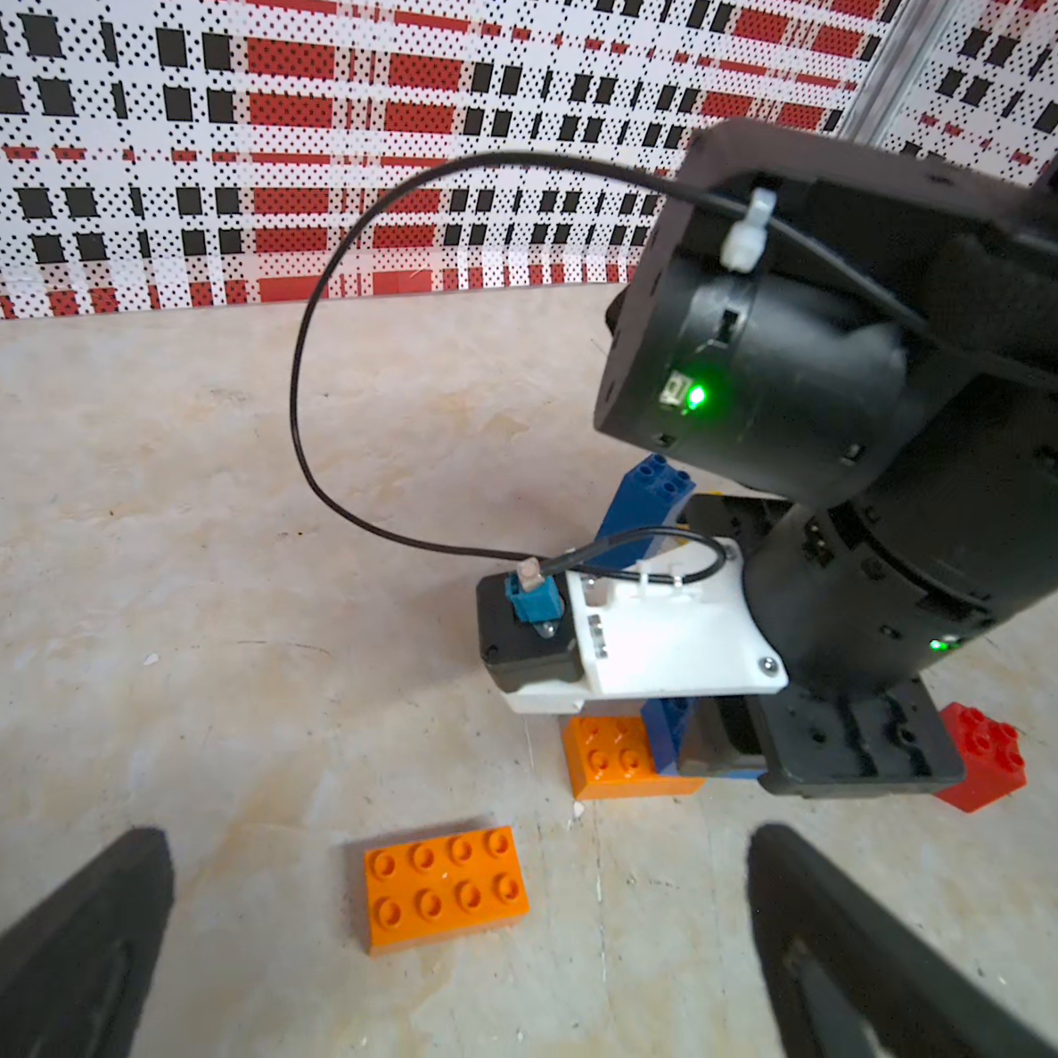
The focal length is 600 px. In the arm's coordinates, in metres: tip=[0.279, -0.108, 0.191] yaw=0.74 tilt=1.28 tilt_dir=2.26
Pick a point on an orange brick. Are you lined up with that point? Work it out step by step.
Orange brick: at (446, 889)
Going straight down, the gripper lands at: (372, 1044)
Offset right in the image ≈ 0.024 m
Offset up in the image ≈ 0.043 m
Image right, in the arm's axes = (cos(yaw), sin(yaw)) = (cos(0.74), sin(0.74)) = (0.738, 0.674)
Image up, in the arm's axes = (-sin(yaw), cos(yaw)) = (-0.674, 0.738)
Move = offset right * image right + offset up * image up = 0.024 * (0.738, 0.674) + 0.043 * (-0.674, 0.738) = (-0.011, 0.048) m
Target = tip + move = (0.279, -0.108) + (-0.011, 0.048) = (0.268, -0.060) m
Length of the move = sqrt((-0.011)^2 + 0.048^2) = 0.049 m
Lined up (within 0.02 m)? 0.049 >= 0.02, so no
